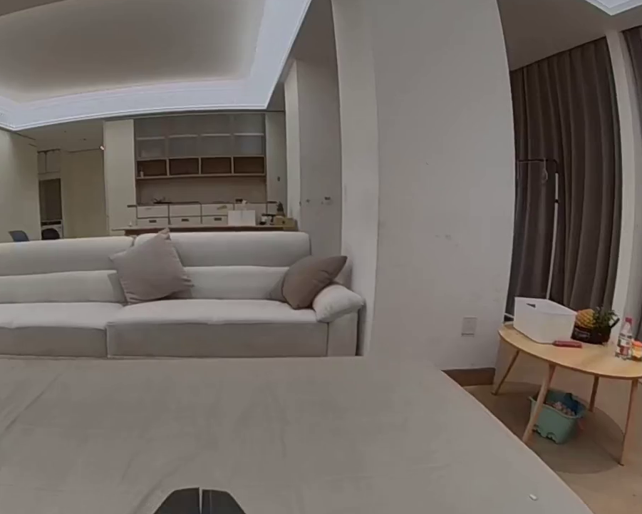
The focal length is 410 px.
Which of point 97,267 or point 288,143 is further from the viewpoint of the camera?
point 288,143

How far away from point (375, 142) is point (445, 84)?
1.648 feet

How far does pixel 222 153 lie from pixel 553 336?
16.576 feet

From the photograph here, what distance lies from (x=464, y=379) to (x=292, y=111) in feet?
9.974

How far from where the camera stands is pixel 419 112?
1.919m

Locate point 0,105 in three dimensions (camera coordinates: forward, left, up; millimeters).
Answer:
(4100, 4091, 2323)

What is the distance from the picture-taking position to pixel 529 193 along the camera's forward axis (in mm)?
3621

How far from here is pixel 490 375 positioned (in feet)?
7.188

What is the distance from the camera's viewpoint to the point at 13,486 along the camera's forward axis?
1.408 feet

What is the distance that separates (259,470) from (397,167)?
5.235ft

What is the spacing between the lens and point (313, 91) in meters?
3.800

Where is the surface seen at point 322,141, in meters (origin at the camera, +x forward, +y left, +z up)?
(3.883, -0.052, 1.106)

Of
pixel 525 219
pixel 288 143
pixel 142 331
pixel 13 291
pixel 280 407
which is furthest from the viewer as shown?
pixel 288 143

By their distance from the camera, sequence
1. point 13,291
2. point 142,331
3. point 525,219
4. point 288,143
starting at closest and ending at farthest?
point 142,331
point 13,291
point 525,219
point 288,143

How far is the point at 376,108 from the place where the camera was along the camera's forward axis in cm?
187.5

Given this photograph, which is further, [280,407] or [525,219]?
[525,219]

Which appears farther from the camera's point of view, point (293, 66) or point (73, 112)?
point (73, 112)

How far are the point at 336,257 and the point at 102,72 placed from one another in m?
3.695

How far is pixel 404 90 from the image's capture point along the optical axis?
6.206 ft

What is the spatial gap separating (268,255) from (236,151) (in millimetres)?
3616

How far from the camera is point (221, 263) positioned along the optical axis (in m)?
2.484

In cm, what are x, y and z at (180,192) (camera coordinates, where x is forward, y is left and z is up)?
(565.9, 199.5, 99.0)

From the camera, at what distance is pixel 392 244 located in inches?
77.28
